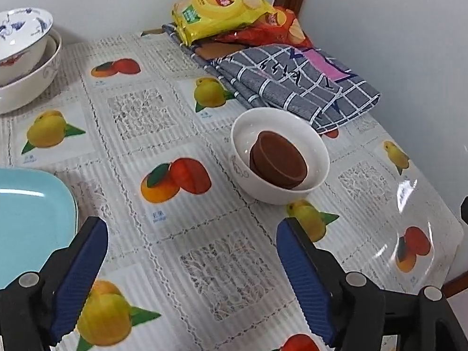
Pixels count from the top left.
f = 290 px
Question: With the gripper camera view in mind, would the white bowl at pixel x=272, y=189 be wider than 0.06 meters?
Answer: Yes

Question: If you start at the turquoise plate at pixel x=4, y=229 and move toward the small brown bowl at pixel x=279, y=156 in the picture, do you go down or up?
Answer: Up

Question: Seen from the wrist camera, is moving the small brown bowl at pixel x=279, y=156 toward the turquoise plate at pixel x=4, y=229 a move to the right or to the left?
Answer: Left

